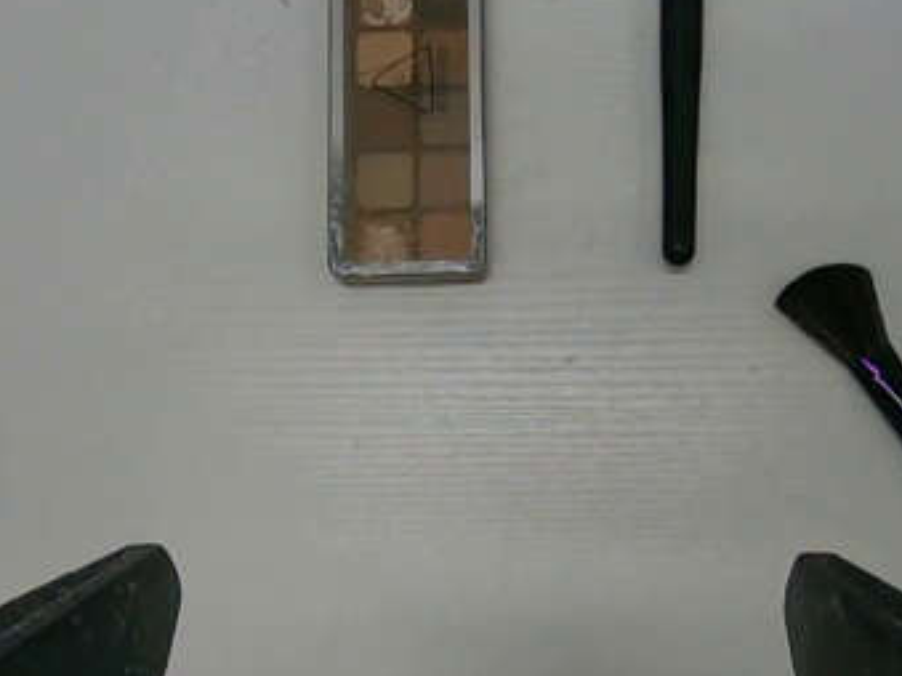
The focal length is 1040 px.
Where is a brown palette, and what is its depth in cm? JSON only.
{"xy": [408, 222], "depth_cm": 33.7}
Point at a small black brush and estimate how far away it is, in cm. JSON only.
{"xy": [828, 302], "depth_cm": 32.7}
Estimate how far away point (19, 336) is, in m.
0.348
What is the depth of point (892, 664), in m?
0.111
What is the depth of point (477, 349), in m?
0.339
